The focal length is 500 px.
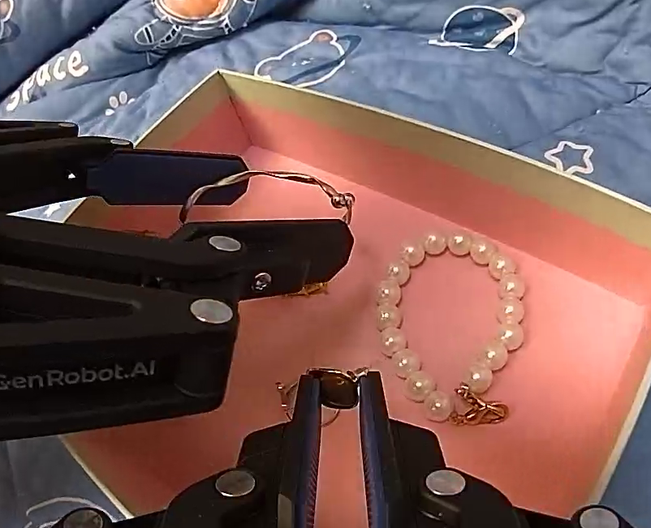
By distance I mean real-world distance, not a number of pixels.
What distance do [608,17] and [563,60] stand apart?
0.035 metres

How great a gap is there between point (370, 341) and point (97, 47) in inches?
9.93

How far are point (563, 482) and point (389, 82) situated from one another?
200mm

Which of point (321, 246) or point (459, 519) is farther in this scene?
point (321, 246)

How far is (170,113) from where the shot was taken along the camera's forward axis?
0.194 m

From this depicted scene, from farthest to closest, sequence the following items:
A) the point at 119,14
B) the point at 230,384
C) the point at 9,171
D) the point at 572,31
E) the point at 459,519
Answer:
the point at 119,14 > the point at 572,31 > the point at 230,384 > the point at 9,171 > the point at 459,519

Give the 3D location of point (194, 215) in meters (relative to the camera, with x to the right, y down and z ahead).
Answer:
(-0.056, -0.021, 0.207)

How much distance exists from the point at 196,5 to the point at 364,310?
22.3 centimetres

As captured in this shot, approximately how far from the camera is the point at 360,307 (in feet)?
0.587

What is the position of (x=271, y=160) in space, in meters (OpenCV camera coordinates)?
(-0.026, -0.049, 0.231)

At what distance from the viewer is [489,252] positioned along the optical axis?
171mm

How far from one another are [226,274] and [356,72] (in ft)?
0.616

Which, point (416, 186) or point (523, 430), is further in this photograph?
point (416, 186)

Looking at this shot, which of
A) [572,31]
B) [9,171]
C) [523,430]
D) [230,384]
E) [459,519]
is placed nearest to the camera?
[459,519]

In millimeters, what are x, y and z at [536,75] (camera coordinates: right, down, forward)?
(107, -96, 225)

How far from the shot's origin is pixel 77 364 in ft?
0.211

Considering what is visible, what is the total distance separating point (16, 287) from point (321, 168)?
6.53 inches

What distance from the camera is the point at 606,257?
145 mm

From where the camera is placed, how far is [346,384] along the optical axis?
0.119 meters

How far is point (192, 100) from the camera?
0.655 ft

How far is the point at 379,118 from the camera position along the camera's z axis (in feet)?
0.549

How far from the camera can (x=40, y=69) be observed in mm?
279

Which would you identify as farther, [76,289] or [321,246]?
[321,246]
